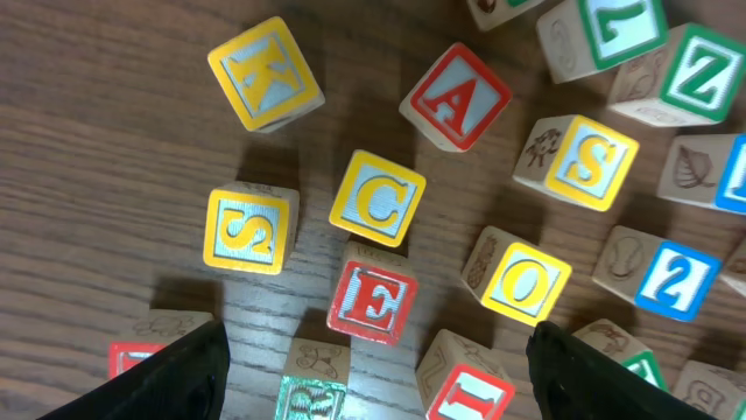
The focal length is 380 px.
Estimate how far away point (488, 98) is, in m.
0.140
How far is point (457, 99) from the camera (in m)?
0.139
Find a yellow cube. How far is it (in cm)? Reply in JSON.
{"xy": [381, 188], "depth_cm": 14.3}
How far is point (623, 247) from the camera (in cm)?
17.2
